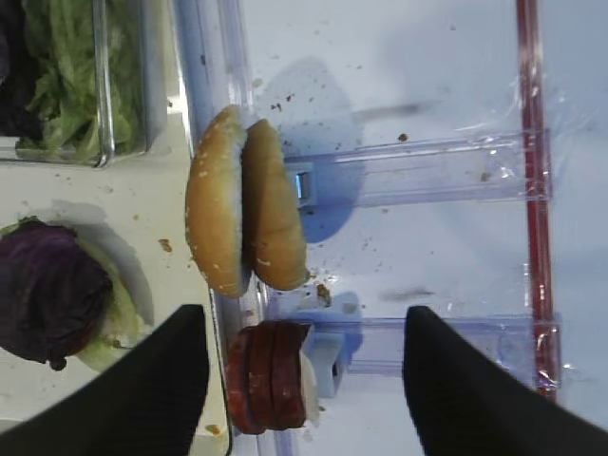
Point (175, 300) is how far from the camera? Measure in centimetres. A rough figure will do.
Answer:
32 cm
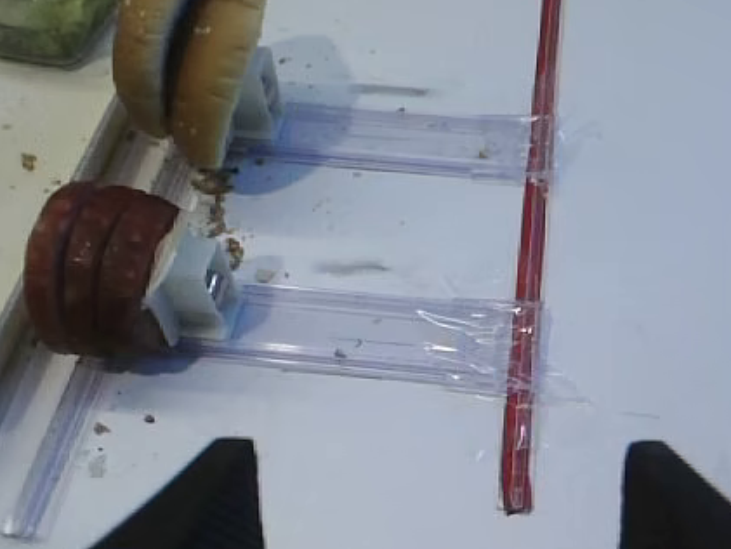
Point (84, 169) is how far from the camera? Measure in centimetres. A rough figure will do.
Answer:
38 cm
